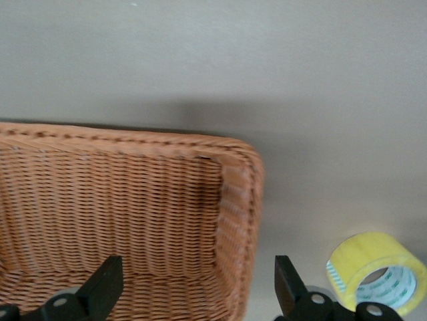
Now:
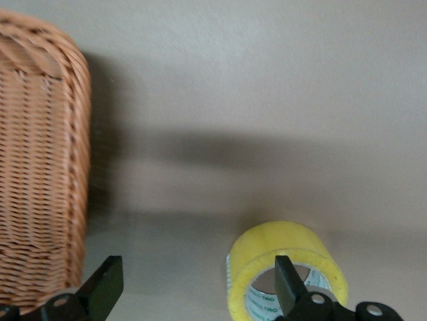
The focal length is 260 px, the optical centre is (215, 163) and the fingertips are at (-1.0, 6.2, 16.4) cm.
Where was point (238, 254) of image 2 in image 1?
[343, 262]
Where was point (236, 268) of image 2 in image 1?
[346, 274]
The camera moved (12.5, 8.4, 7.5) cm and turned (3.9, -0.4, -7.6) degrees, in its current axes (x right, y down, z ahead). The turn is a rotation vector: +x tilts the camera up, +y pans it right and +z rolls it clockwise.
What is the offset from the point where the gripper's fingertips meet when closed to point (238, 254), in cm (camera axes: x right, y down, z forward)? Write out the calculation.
Same point in image 1: (343, 262)
Lens distortion: small
Without the rotation = (343, 262) rotated by (-3.9, 0.4, 7.6) degrees = (333, 300)
Disparity in x = 333 - 238 = 95 px
Pixels from centre = 333 - 215 = 118 px
Depth = (focal length · move right - pixels from centre · move ahead) / disparity = (260 · 12.5 - 118 · 7.5) / 95 = (3250 - 885) / 95 = 2365 / 95 = 24.9 cm
Right of the camera = (x - centre x) · depth / focal length = (238 - 215) · 24.9 / 260 = 2.2 cm
Down from the camera = (y - centre y) · depth / focal length = (254 - 163) · 24.9 / 260 = 8.7 cm
From the fingertips = (right, down, depth) - fingertips = (2.2, 8.7, 24.9) - (-1.0, 6.2, 16.4) = (3.2, 2.5, 8.5) cm
Between the fingers? no
